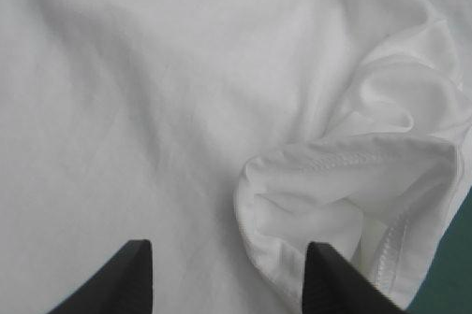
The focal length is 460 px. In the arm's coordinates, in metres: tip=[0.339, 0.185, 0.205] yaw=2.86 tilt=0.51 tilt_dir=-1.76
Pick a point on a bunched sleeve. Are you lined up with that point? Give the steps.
Bunched sleeve: pixel (346, 193)
Spot straight below the gripper: (234, 248)
Offset right in the image ≈ 0.053 m
Offset up in the image ≈ 0.028 m
Image right, in the arm's axes = (cos(yaw), sin(yaw)) = (cos(2.86), sin(2.86)) = (-0.961, 0.278)
Image up, in the arm's axes = (-sin(yaw), cos(yaw)) = (-0.278, -0.961)
Move = offset right × image right + offset up × image up = 0.053 × (-0.961, 0.278) + 0.028 × (-0.278, -0.961) = (-0.059, -0.012) m
New position = tip + move = (0.339, 0.185) + (-0.059, -0.012) = (0.280, 0.173) m
Length of the move = √((-0.059)² + (-0.012)²) = 0.060 m
Lined up (within 0.02 m)? 0.060 ≥ 0.02, so no
